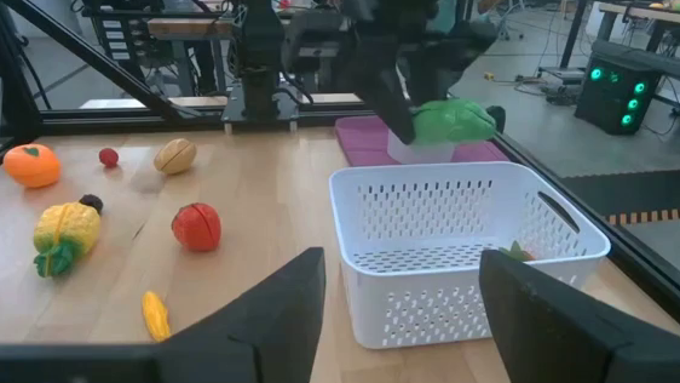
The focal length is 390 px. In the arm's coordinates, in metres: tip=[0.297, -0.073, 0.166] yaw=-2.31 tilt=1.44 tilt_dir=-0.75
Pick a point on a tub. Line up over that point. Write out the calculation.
Tub: pixel (461, 256)
Where the gripper would land: below the image
Offset right in the image ≈ 0.097 m
Offset up in the image ≈ 0.240 m
Image right, in the arm's axes = (cos(yaw), sin(yaw)) = (cos(-2.31), sin(-2.31)) = (-0.674, -0.739)
Image up, in the arm's axes = (-sin(yaw), cos(yaw)) = (0.739, -0.674)
Move = offset right × image right + offset up × image up = 0.097 × (-0.674, -0.739) + 0.240 × (0.739, -0.674) = (0.112, -0.233) m
Goal = tip + move = (0.297, -0.073) + (0.112, -0.233) = (0.409, -0.306) m
Length of the move = √(0.112² + (-0.233)²) = 0.259 m
Lined up before the move (within 0.02 m)? 0.259 ≥ 0.02, so no
